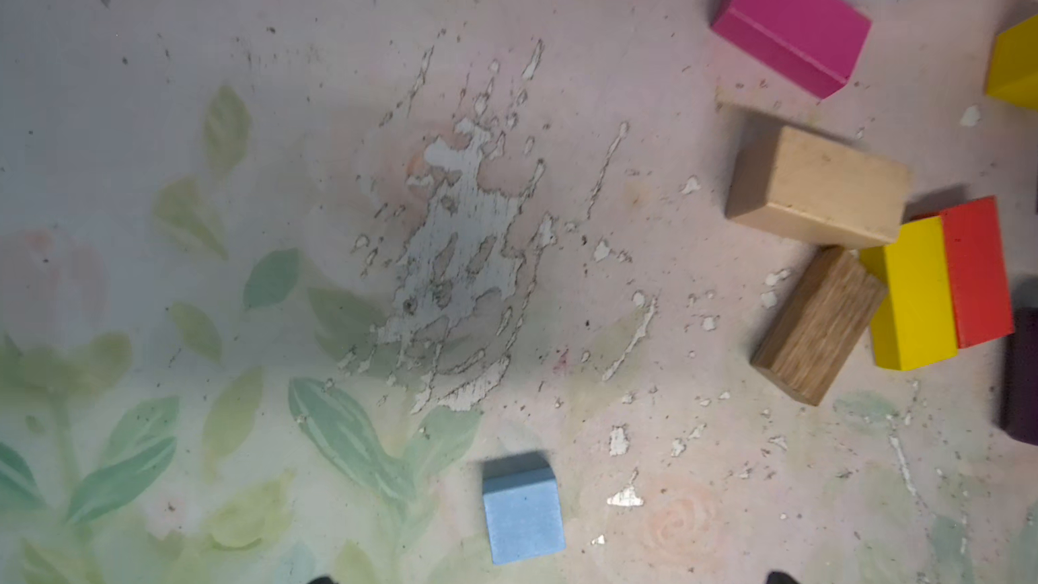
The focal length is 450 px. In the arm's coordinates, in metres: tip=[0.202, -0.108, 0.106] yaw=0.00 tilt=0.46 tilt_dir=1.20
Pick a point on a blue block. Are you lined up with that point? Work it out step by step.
Blue block: pixel (520, 498)
Spot straight below the gripper: (508, 441)
Offset right in the picture ≈ 0.003 m
Offset up in the picture ≈ -0.018 m
Picture right, in the arm's axes = (cos(yaw), sin(yaw)) = (cos(0.00), sin(0.00)) = (1.000, 0.000)
Picture up, in the arm's axes = (-sin(yaw), cos(yaw)) = (0.000, 1.000)
Move = offset right × picture right + offset up × picture up = 0.003 × (1.000, 0.000) + (-0.018) × (0.000, 1.000) = (0.003, -0.018) m
Goal = tip + move = (0.202, -0.108) + (0.003, -0.018) = (0.205, -0.126) m
Distance to move = √(0.003² + (-0.018)²) = 0.018 m
Lined up (within 0.02 m)? 0.018 < 0.02, so yes
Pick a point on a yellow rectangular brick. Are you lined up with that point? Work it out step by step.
Yellow rectangular brick: pixel (915, 336)
Spot straight below the gripper: (508, 441)
Offset right in the picture ≈ 0.178 m
Offset up in the picture ≈ 0.040 m
Picture right, in the arm's axes = (cos(yaw), sin(yaw)) = (cos(0.00), sin(0.00)) = (1.000, 0.000)
Picture up, in the arm's axes = (-sin(yaw), cos(yaw)) = (0.000, 1.000)
Move = offset right × picture right + offset up × picture up = 0.178 × (1.000, 0.000) + 0.040 × (0.000, 1.000) = (0.178, 0.040) m
Goal = tip + move = (0.202, -0.108) + (0.178, 0.040) = (0.380, -0.068) m
Distance to move = √(0.178² + 0.040²) = 0.182 m
Lined up (within 0.02 m)? 0.182 ≥ 0.02, so no
